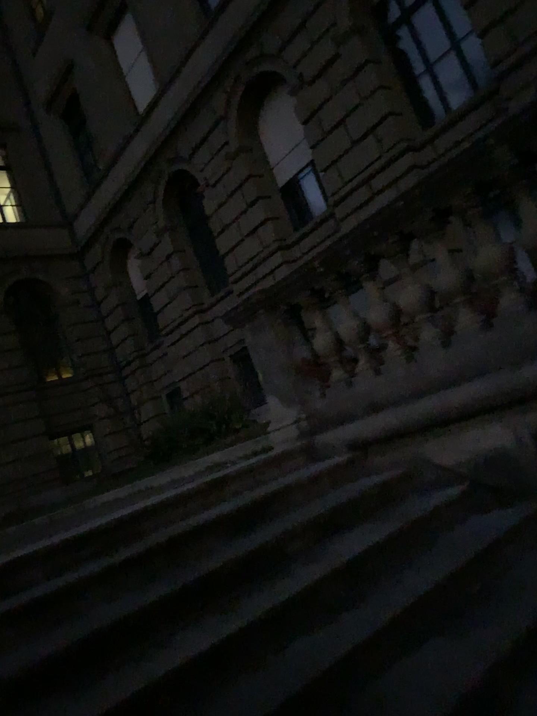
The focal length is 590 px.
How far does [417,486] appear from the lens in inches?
122

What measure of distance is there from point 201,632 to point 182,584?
1.14 feet

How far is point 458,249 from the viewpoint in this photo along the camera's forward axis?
3117mm

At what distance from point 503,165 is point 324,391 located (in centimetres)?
179

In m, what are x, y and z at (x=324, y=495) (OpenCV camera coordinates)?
(0.30, 0.75, 3.08)

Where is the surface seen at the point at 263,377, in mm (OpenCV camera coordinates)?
(-29, 195, 4250)

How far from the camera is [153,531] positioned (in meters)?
2.81

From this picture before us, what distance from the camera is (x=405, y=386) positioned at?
3.44 meters

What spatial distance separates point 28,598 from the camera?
7.45 feet

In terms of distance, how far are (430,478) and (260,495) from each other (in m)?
0.91

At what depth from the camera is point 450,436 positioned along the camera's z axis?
3.11 metres

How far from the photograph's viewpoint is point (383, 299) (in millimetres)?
3535

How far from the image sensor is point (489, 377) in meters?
2.89

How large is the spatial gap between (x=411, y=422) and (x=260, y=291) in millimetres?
1472

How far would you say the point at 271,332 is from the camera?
4195 mm

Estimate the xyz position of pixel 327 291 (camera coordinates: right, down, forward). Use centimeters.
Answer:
(39, -39, 385)
